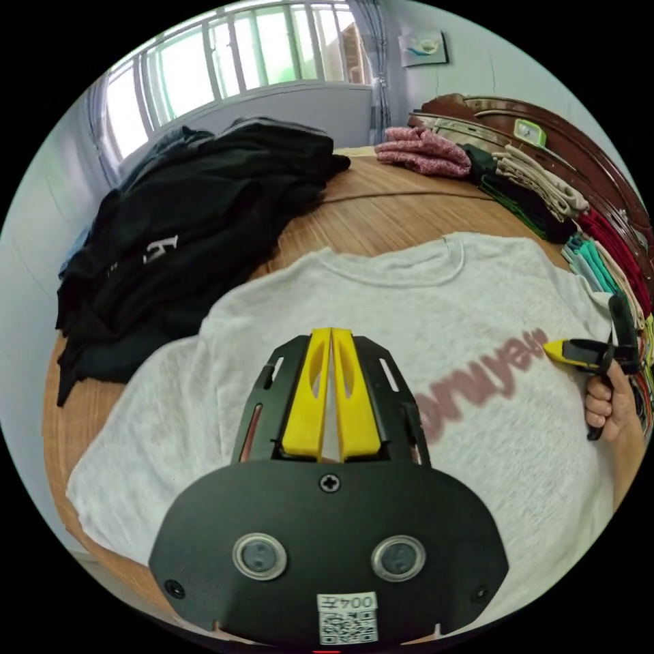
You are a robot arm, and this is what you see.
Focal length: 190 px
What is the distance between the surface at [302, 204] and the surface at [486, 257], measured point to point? 46.5 cm
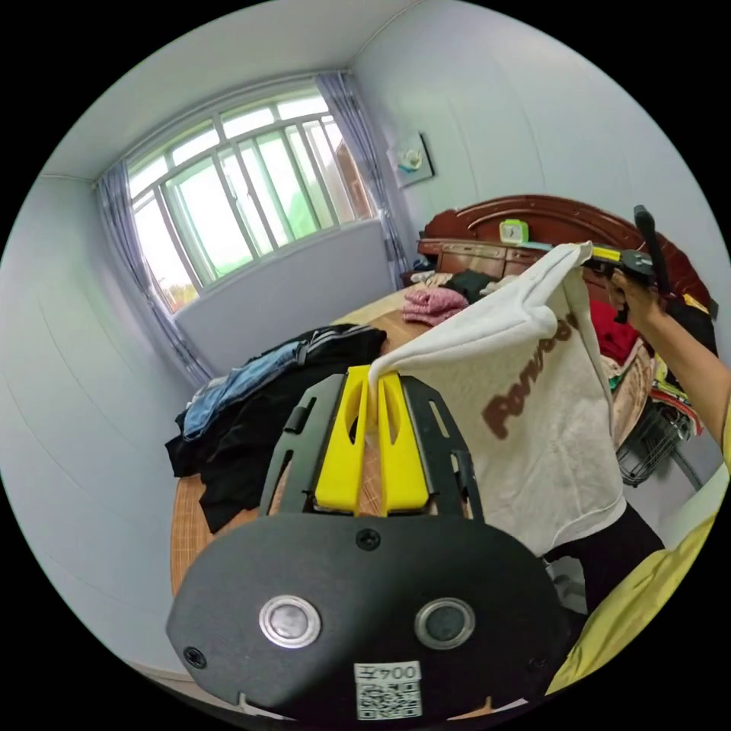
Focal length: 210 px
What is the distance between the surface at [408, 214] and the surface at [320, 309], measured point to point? 192.2 cm
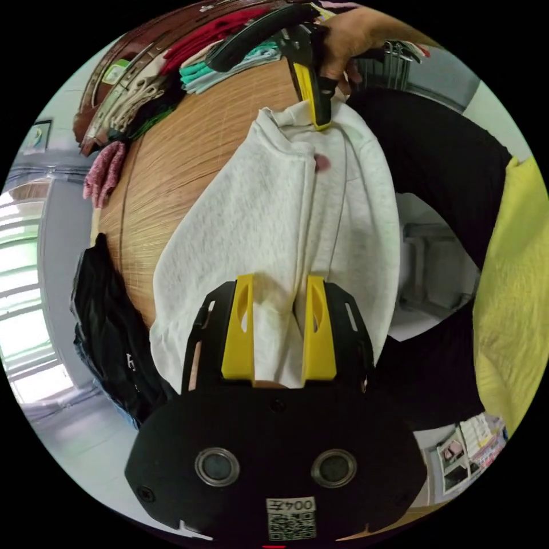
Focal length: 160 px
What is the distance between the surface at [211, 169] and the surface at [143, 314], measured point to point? 64.2 cm
